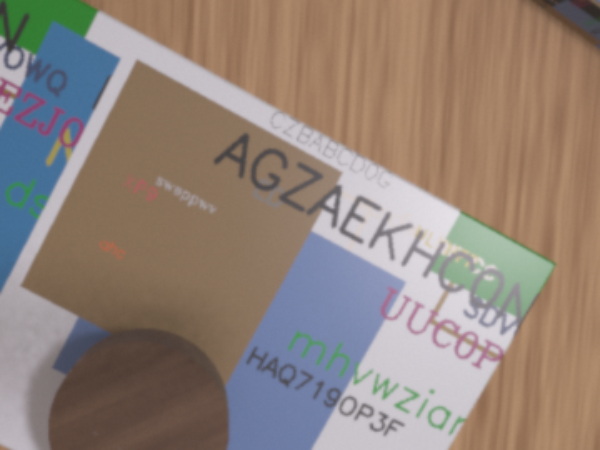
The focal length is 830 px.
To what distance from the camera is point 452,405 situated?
0.866ft

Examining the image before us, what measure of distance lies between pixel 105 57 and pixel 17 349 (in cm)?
9.3

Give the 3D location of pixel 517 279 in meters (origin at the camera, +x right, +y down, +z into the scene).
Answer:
(0.067, 0.017, 0.263)

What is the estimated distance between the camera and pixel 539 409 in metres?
0.355

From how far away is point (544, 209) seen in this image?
0.349 metres

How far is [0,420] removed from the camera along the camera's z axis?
9.85 inches

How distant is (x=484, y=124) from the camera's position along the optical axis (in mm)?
344

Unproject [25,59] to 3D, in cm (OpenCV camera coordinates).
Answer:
(-8.1, -4.9, 24.4)

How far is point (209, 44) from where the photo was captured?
33.1 centimetres

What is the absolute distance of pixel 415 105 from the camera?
0.341 m

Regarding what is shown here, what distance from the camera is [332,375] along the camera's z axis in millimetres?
259
